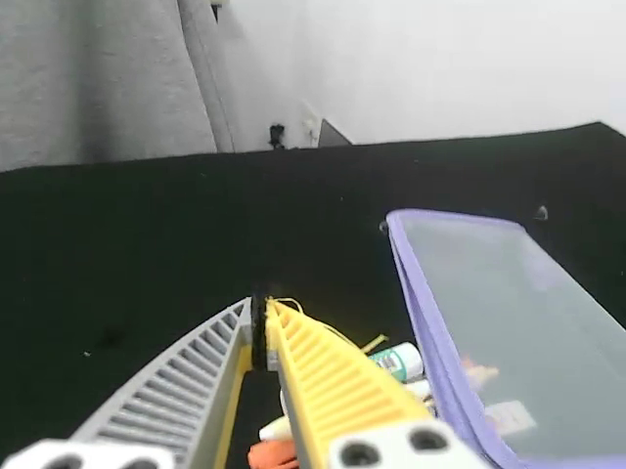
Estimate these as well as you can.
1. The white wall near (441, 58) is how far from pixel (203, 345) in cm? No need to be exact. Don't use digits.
one hundred seven centimetres
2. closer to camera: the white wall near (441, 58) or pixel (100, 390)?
pixel (100, 390)
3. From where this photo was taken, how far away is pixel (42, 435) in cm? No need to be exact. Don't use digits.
twenty-two centimetres
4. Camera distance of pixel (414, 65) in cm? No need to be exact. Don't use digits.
one hundred thirteen centimetres
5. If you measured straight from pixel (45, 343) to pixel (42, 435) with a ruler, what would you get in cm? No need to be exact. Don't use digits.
six centimetres
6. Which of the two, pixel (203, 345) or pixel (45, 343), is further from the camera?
pixel (45, 343)
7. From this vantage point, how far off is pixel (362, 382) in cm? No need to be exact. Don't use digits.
nine centimetres
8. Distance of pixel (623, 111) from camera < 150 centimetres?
yes
